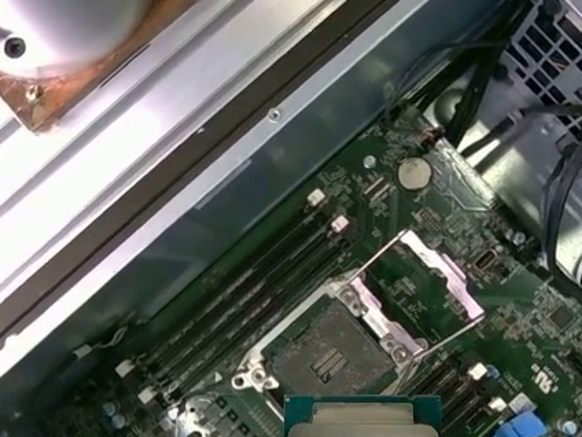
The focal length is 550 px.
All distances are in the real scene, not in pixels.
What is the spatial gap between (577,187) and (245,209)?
0.210 m

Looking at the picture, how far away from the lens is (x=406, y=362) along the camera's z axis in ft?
1.019

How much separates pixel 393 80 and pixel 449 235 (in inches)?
3.86

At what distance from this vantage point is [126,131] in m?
0.369

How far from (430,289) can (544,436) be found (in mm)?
108

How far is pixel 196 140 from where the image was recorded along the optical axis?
185mm

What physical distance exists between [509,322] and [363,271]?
0.093 meters

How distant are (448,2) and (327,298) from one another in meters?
0.171

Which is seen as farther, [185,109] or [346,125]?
[185,109]

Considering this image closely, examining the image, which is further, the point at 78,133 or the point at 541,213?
the point at 78,133

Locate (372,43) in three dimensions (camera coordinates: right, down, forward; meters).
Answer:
(0.028, -0.059, 0.185)

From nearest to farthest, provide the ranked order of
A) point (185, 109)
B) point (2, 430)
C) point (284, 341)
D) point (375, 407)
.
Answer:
point (375, 407), point (2, 430), point (284, 341), point (185, 109)

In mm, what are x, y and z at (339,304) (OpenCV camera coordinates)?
(29, 51, 320)

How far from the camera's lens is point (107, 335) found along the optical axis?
308mm

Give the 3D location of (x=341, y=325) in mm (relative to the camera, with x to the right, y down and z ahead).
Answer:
(30, 63, 318)

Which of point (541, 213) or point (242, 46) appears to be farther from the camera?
point (242, 46)

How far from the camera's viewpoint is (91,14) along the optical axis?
0.335 meters

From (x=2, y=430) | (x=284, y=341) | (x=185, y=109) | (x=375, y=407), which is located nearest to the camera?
(x=375, y=407)

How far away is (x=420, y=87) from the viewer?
0.352 m

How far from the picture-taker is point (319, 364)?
1.040 ft

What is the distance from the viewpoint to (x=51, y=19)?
32.6 cm

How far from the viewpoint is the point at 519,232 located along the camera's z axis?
319 mm

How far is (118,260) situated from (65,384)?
0.161 meters
